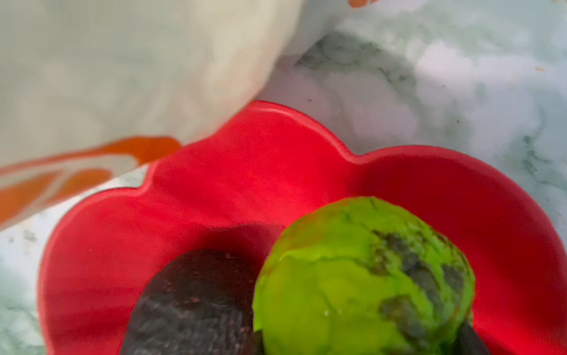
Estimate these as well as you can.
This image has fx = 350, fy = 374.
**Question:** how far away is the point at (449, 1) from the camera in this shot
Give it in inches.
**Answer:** Around 5.4 inches.

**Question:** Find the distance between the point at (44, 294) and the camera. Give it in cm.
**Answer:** Around 17.7 centimetres.

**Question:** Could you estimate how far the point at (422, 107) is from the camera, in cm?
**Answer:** Around 14.8 centimetres.

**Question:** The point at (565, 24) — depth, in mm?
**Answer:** Around 119 millimetres.

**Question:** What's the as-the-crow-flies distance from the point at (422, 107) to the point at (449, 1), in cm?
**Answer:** Around 4.5 centimetres.

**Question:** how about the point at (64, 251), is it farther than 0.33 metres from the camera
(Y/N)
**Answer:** N.

